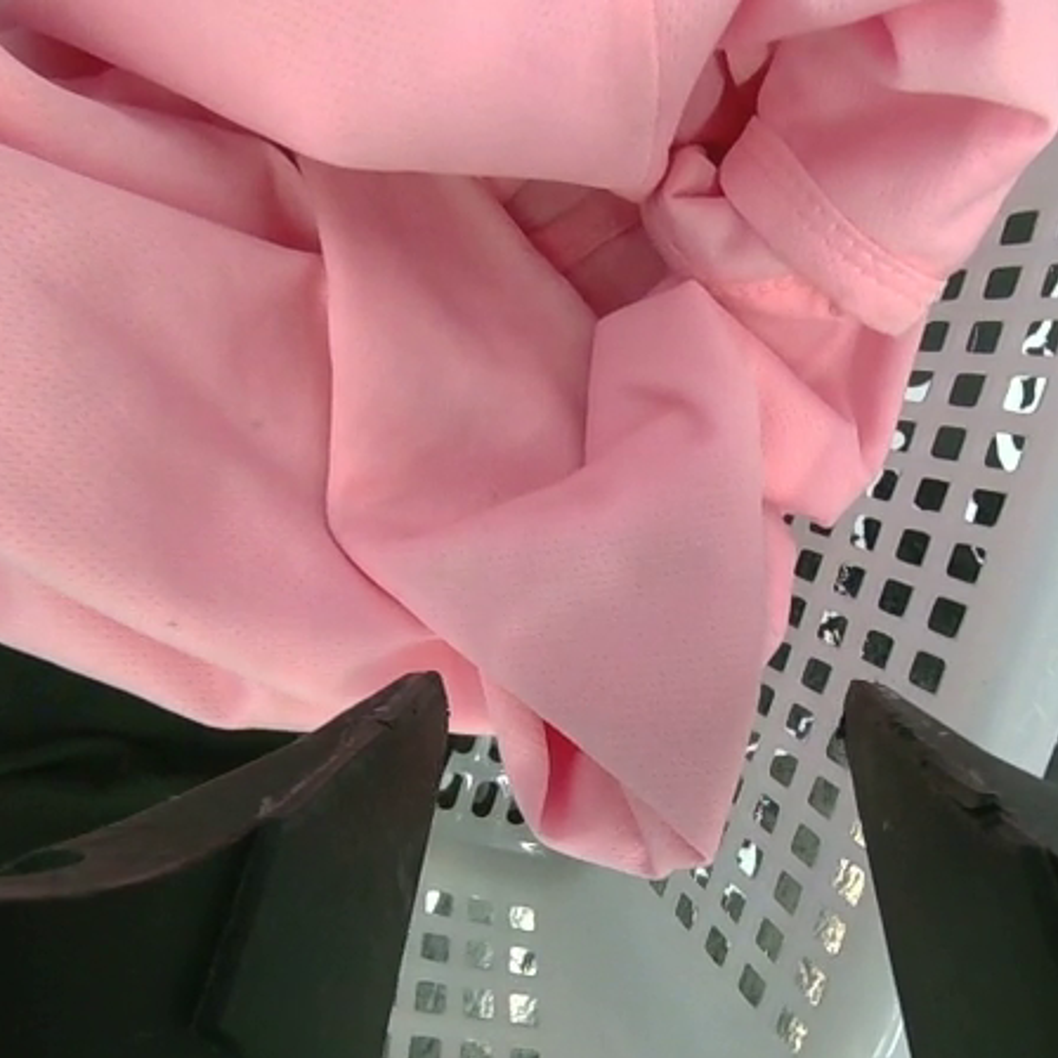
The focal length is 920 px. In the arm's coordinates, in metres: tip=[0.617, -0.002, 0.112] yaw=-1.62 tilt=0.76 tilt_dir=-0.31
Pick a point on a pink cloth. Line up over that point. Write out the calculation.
Pink cloth: pixel (303, 402)
Spot straight below the gripper: (638, 683)
Gap right in the image ≈ -0.056 m
Gap up in the image ≈ 0.046 m
Image right, in the arm's axes = (cos(yaw), sin(yaw)) = (cos(-1.62), sin(-1.62)) = (-0.049, -0.999)
Image up, in the arm's axes = (-sin(yaw), cos(yaw)) = (0.999, -0.049)
Move = gap right × image right + gap up × image up = -0.056 × (-0.049, -0.999) + 0.046 × (0.999, -0.049) = (0.049, 0.054) m
Target = tip + move = (0.617, -0.002) + (0.049, 0.054) = (0.666, 0.052) m
Length of the move = √(0.049² + 0.054²) = 0.073 m
Lined up already (within 0.02 m)? 0.073 ≥ 0.02, so no
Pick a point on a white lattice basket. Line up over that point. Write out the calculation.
White lattice basket: pixel (575, 997)
Spot straight below the gripper: (638, 683)
Gap right in the image ≈ -0.004 m
Gap up in the image ≈ -0.085 m
Image right, in the arm's axes = (cos(yaw), sin(yaw)) = (cos(-1.62), sin(-1.62)) = (-0.049, -0.999)
Image up, in the arm's axes = (-sin(yaw), cos(yaw)) = (0.999, -0.049)
Move = gap right × image right + gap up × image up = -0.004 × (-0.049, -0.999) + (-0.085) × (0.999, -0.049) = (-0.085, 0.008) m
Target = tip + move = (0.617, -0.002) + (-0.085, 0.008) = (0.532, 0.006) m
Length of the move = √((-0.085)² + 0.008²) = 0.085 m
Lined up already (within 0.02 m)? 0.085 ≥ 0.02, so no
